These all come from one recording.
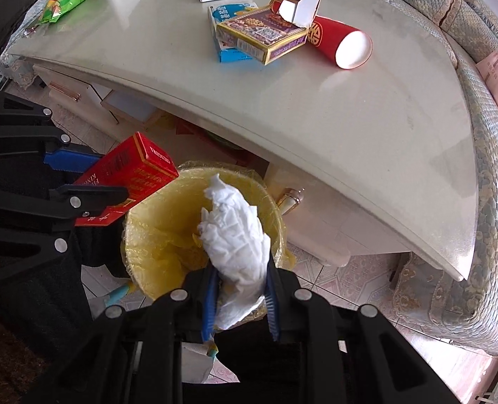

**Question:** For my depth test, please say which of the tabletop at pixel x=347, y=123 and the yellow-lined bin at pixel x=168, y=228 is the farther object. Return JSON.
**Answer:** {"answer": "yellow-lined bin"}

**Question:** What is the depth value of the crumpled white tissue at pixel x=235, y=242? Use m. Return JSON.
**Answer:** {"answer_m": 0.088}

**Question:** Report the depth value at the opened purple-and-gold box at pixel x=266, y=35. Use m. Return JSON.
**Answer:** {"answer_m": 0.143}

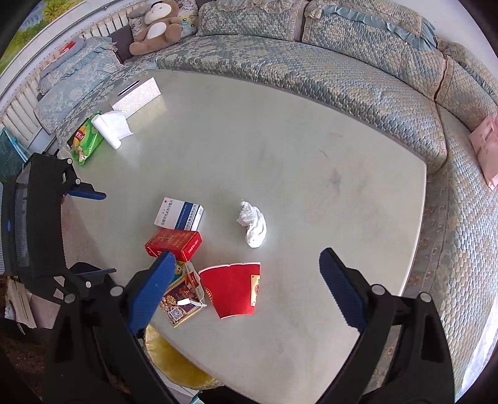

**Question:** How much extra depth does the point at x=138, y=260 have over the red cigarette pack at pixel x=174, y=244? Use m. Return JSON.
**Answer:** {"answer_m": 0.045}

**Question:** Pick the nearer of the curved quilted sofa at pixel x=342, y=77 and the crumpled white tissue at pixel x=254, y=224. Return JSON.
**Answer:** {"answer": "crumpled white tissue"}

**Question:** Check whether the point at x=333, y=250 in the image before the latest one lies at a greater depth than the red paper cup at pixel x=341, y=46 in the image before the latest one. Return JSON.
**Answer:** {"answer": true}

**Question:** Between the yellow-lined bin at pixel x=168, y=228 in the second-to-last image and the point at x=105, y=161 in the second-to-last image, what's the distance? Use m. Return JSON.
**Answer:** {"answer_m": 0.311}

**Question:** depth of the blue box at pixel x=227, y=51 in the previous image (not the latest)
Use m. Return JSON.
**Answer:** {"answer_m": 0.167}

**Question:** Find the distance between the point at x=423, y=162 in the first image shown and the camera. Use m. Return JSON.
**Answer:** {"answer_m": 0.170}

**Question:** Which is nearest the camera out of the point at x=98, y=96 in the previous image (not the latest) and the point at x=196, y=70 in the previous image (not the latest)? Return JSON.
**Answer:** {"answer": "point at x=196, y=70 in the previous image (not the latest)"}

